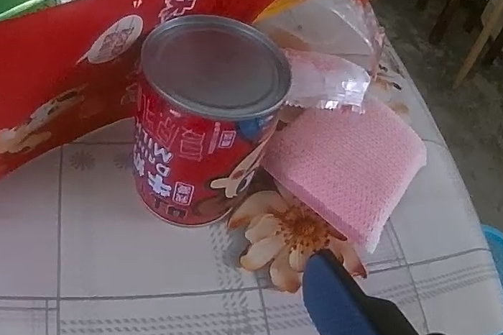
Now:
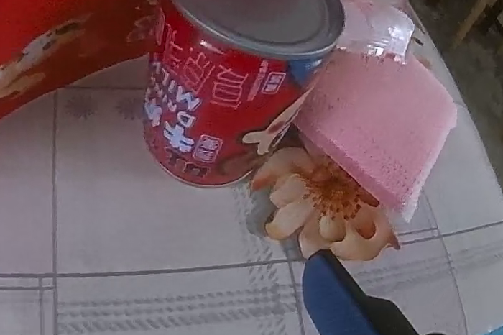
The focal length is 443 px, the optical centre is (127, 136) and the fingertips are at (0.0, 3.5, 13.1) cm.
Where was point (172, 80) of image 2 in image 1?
[150, 139]
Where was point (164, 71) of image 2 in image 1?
[143, 131]
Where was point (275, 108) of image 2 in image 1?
[232, 159]
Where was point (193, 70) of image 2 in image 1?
[164, 131]
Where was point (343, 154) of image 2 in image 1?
[310, 195]
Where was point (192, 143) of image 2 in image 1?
[170, 189]
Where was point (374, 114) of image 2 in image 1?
[337, 159]
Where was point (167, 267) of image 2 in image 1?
[152, 292]
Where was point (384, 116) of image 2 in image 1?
[347, 160]
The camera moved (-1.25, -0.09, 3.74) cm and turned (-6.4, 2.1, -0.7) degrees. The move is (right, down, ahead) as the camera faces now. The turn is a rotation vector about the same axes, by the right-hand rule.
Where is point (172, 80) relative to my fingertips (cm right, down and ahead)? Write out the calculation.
Match in image 1: (150, 139)
Lens distortion: small
With the camera's turn undone = (150, 139) rotated by (6.4, -2.1, 0.7) degrees = (134, 90)
Parallax in x = 134 − 172 = -38 px
Pixels from centre = 134 − 127 = 7 px
Depth = (focal length × move right − pixels from centre × move ahead) / parallax = (443 × (-1.25) − 7 × 3.74) / (-38) = (-553.75 − 26.18) / (-38) = -579.93 / (-38) = 15.3 cm
Right of the camera = (x − centre x) × depth / focal length = (172 − 127) × 15.3 / 443 = 1.6 cm
Down from the camera = (y − centre y) × depth / focal length = (80 − 136) × 15.3 / 443 = -1.9 cm
From the fingertips = (right, down, depth) − fingertips = (1.6, -1.9, 15.3) − (0.0, 3.5, 13.1) = (1.6, -5.4, 2.2) cm
Between the fingers? no
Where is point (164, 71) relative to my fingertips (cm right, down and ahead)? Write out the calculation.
Match in image 1: (143, 131)
Lens distortion: small
With the camera's turn undone = (143, 131) rotated by (6.4, -2.1, 0.7) degrees = (127, 81)
Parallax in x = 127 − 164 = -37 px
Pixels from centre = 127 − 127 = 0 px
Depth = (focal length × move right − pixels from centre × move ahead) / parallax = (443 × (-1.25) − 0 × 3.74) / (-37) = (-553.75 − 0) / (-37) = -553.75 / (-37) = 15.0 cm
Right of the camera = (x − centre x) × depth / focal length = (164 − 127) × 15.0 / 443 = 1.3 cm
Down from the camera = (y − centre y) × depth / focal length = (71 − 136) × 15.0 / 443 = -2.2 cm
From the fingertips = (right, down, depth) − fingertips = (1.3, -2.2, 15.0) − (0.0, 3.5, 13.1) = (1.3, -5.7, 1.9) cm
Between the fingers? no
